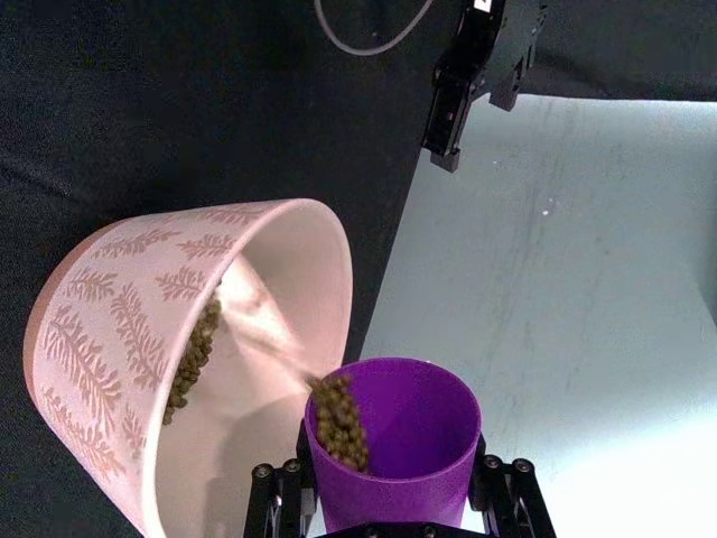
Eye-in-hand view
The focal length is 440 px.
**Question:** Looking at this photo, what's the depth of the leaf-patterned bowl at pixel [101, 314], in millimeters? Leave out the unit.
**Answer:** 129

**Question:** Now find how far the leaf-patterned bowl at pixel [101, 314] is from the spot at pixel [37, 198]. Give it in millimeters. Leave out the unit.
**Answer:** 51

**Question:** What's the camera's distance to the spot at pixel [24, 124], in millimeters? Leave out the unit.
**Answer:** 137

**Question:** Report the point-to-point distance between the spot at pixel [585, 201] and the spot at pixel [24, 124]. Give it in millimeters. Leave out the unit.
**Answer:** 846

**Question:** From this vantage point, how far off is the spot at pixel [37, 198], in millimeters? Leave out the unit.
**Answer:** 146

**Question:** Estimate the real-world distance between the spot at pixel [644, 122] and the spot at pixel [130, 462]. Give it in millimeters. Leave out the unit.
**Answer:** 967

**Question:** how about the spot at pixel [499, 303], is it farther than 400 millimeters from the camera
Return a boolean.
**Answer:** True

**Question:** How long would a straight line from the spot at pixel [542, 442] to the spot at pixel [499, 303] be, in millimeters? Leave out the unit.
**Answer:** 240

